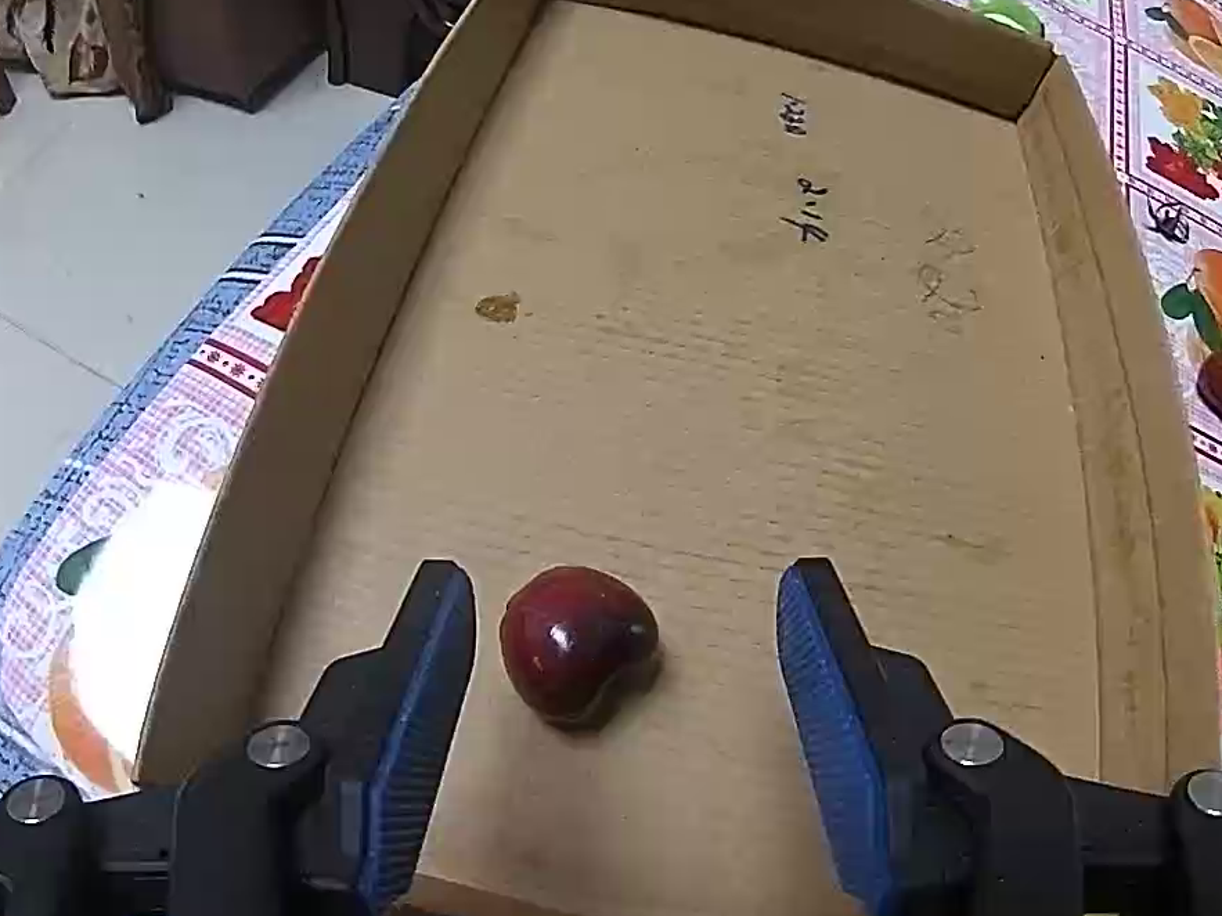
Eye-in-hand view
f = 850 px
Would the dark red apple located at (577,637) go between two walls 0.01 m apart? no
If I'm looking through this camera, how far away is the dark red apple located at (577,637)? 0.149 m
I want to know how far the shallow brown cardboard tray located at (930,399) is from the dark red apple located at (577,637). 0.121 m
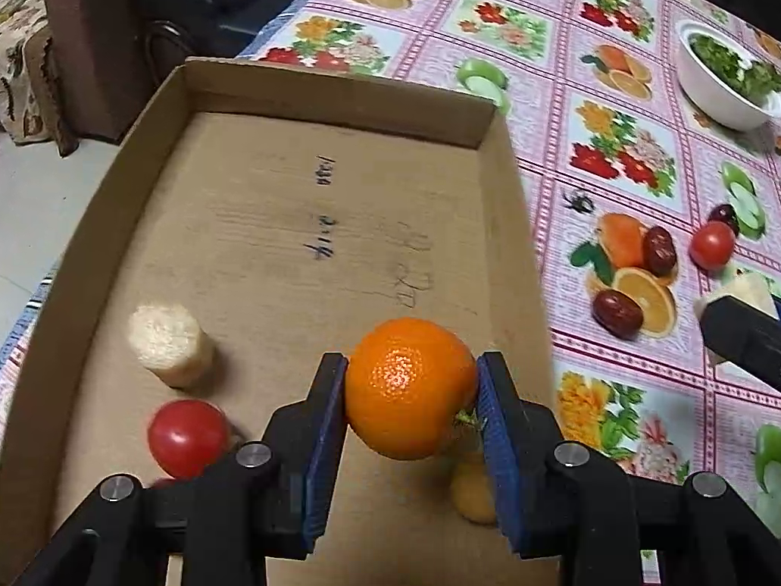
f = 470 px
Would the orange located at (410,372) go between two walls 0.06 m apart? yes
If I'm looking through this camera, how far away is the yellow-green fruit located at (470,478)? 0.159 m
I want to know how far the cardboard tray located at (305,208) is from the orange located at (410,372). 0.158 m
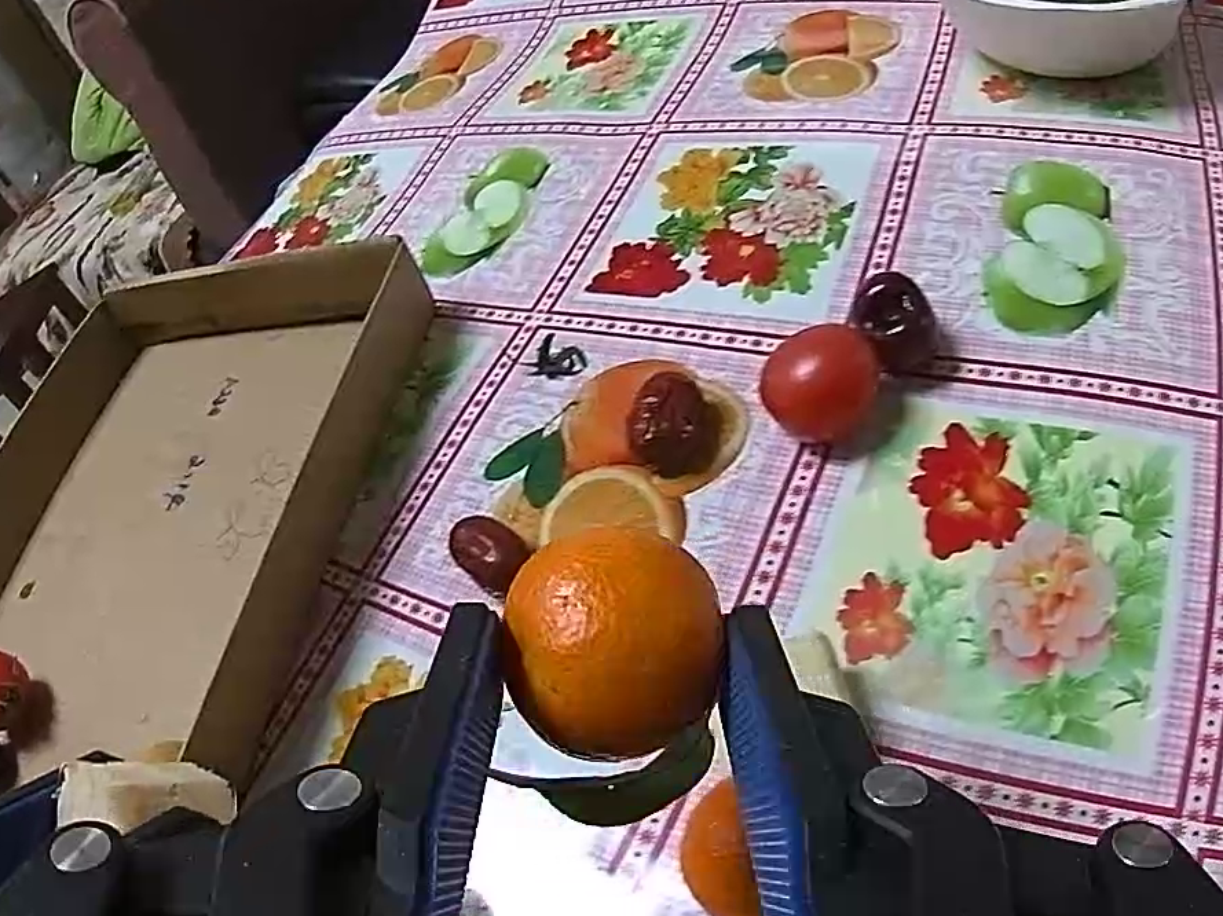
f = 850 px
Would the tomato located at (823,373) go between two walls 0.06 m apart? yes
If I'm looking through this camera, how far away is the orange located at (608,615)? 0.108 m
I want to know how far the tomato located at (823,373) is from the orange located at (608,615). 0.136 m
